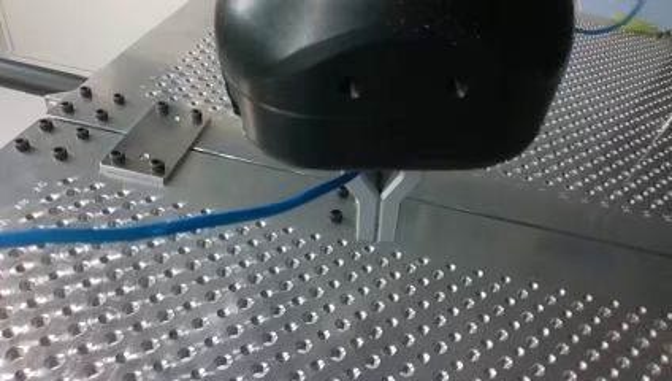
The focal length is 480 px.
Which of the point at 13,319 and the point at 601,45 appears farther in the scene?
the point at 601,45

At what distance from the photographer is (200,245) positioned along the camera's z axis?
0.321 meters

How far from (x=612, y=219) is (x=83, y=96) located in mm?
479

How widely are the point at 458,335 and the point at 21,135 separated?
13.98 inches

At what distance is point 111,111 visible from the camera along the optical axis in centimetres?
41.8

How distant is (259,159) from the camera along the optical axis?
402mm

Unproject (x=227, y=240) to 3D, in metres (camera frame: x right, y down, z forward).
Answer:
(-0.077, 0.024, 0.326)

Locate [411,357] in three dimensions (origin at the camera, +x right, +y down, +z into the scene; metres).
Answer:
(0.041, 0.088, 0.280)

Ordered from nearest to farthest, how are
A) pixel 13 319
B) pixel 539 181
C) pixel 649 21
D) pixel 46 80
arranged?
pixel 13 319 < pixel 539 181 < pixel 46 80 < pixel 649 21

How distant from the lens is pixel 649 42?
885 millimetres

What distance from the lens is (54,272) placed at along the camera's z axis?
283mm

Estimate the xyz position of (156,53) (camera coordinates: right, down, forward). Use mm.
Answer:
(-197, -162, 514)

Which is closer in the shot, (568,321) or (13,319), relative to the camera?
(13,319)

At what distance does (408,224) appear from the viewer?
0.372 meters

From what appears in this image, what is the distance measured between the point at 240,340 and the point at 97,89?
29.8 cm

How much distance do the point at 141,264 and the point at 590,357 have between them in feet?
0.948

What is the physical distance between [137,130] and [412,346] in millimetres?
275

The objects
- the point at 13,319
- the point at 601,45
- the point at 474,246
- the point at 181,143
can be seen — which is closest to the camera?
the point at 13,319

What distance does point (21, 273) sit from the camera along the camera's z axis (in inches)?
10.97

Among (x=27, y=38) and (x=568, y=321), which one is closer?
(x=568, y=321)

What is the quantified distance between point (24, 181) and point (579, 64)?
0.719 m

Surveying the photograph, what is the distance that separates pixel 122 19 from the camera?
5.210 ft

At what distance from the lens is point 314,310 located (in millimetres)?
294
